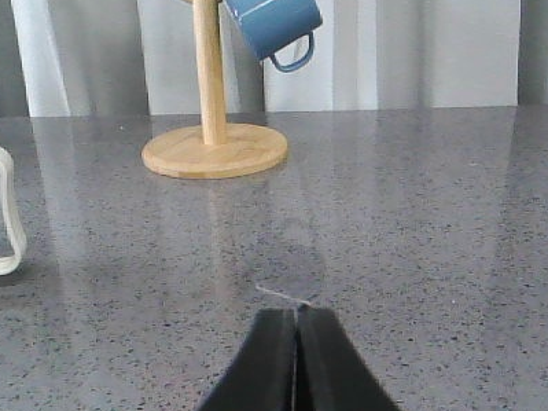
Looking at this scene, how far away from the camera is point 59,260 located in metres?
0.435

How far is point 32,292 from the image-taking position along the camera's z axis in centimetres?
39.9

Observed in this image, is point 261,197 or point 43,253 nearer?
point 43,253

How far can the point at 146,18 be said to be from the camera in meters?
0.751

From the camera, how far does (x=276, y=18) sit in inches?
21.55

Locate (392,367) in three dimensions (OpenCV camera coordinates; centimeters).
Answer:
(5.6, 7.6, 31.6)

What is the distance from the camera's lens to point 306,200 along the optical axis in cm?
51.1

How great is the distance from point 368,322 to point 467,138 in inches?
13.04

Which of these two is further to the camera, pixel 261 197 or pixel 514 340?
pixel 261 197

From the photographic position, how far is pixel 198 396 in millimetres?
305

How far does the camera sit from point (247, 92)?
766 millimetres

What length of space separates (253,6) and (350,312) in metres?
0.289

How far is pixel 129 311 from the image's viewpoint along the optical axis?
37.5 centimetres

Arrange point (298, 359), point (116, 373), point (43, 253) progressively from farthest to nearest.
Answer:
point (43, 253) → point (116, 373) → point (298, 359)

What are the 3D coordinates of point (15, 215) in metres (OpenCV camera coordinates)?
(-0.149, 0.005, 0.397)

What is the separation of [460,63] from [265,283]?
43.5 centimetres

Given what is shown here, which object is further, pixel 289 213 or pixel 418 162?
pixel 418 162

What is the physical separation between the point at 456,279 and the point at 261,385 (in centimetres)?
32.0

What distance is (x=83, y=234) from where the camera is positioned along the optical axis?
472 mm

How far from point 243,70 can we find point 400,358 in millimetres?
498

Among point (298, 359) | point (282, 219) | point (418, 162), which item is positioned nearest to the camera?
point (298, 359)

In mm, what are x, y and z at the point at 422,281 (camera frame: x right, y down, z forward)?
(86, 44, 389)

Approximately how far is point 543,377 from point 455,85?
0.483 meters
